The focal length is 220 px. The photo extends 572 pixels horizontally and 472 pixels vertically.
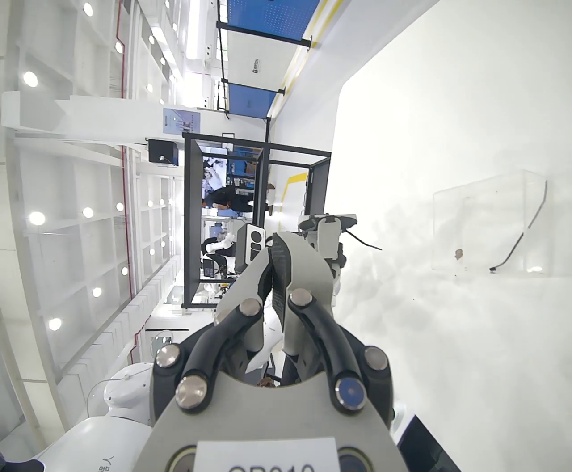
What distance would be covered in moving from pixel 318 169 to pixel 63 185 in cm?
355.7

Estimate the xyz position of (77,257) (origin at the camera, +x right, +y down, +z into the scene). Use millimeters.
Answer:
(-2995, 367, 3099)

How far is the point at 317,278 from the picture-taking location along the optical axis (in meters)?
0.093

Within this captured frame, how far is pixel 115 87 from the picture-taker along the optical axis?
11.381ft

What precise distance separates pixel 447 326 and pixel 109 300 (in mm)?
4941

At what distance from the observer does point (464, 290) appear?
247 millimetres

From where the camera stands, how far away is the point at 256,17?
7.026 ft

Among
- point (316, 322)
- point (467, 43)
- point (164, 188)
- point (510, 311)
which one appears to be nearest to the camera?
point (316, 322)

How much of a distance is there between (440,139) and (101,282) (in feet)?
15.661

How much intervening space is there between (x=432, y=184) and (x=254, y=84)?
3984 mm

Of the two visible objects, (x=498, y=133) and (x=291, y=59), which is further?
(x=291, y=59)

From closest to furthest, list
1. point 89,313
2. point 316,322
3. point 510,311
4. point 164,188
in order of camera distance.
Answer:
point 316,322, point 510,311, point 89,313, point 164,188

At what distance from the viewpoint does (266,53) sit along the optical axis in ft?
9.231

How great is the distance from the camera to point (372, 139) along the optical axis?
0.444 m

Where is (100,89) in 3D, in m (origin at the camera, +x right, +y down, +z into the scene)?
(-2.768, -2.228, 3.126)

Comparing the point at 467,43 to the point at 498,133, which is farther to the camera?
the point at 467,43

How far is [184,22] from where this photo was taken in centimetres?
422.9

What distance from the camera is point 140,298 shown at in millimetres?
4156

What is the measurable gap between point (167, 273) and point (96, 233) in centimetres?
186.5

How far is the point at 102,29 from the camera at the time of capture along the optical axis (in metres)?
2.891

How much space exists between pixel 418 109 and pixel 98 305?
188.56 inches

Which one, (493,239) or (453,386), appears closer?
(493,239)

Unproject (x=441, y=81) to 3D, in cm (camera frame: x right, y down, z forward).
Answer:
(23.2, -21.6, 28.2)
